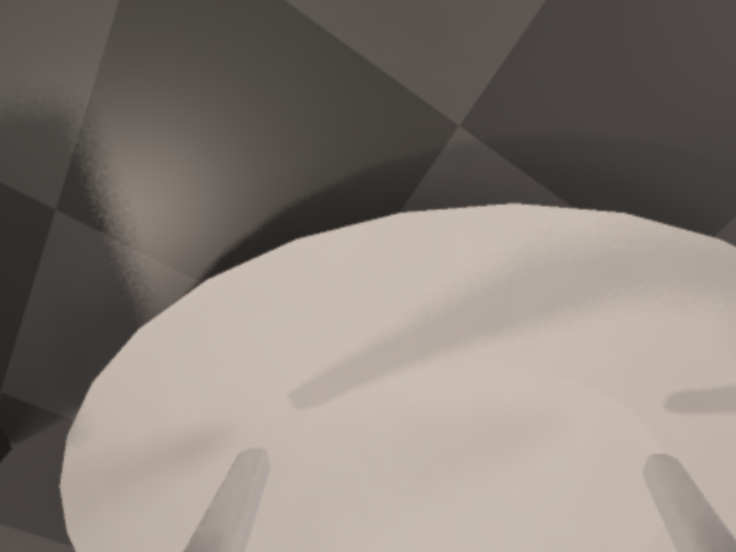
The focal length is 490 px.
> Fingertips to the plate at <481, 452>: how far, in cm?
2.5 centimetres.
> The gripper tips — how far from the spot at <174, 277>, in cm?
7.5 centimetres.
